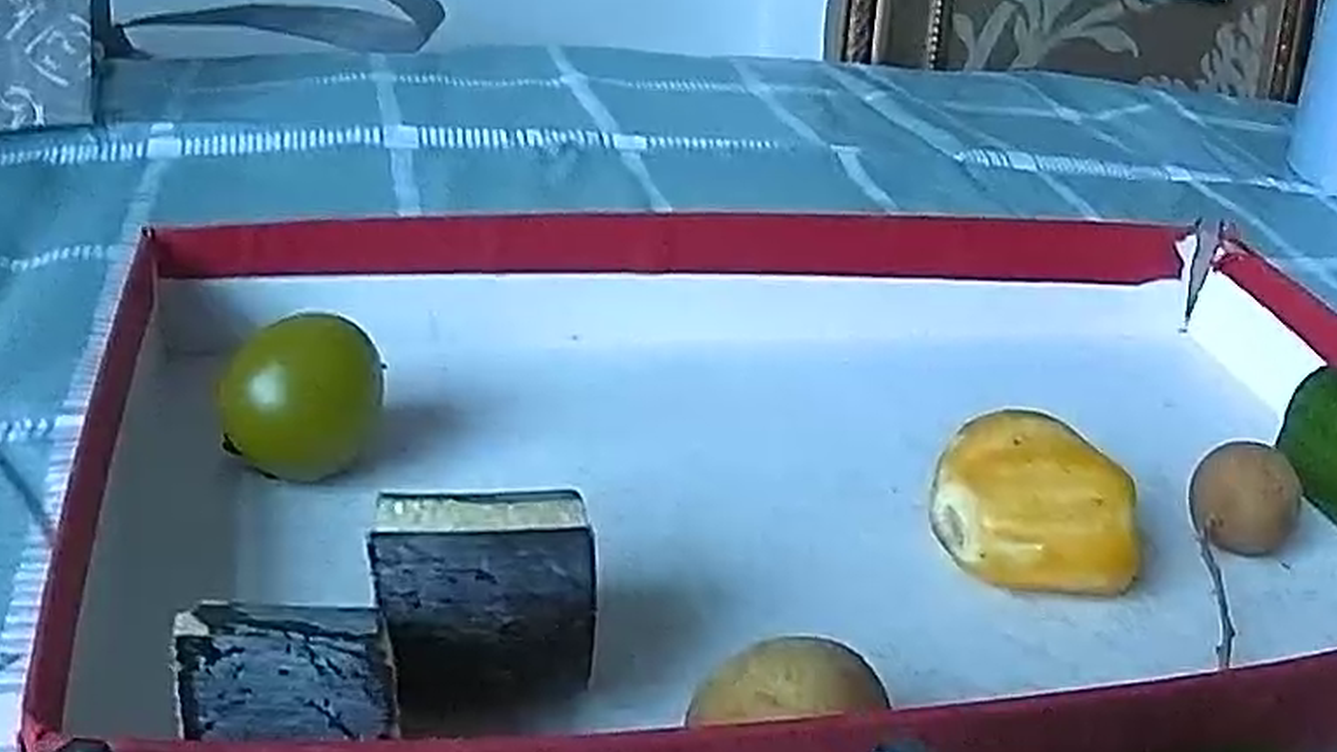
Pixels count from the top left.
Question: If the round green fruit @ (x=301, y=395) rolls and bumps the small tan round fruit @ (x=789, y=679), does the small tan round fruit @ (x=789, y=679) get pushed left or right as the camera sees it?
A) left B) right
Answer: B) right

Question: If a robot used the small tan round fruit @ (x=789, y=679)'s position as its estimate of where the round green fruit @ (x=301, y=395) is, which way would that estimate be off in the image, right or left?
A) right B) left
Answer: A) right

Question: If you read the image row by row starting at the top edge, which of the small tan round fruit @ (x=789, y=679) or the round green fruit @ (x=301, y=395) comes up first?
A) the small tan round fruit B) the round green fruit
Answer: B) the round green fruit

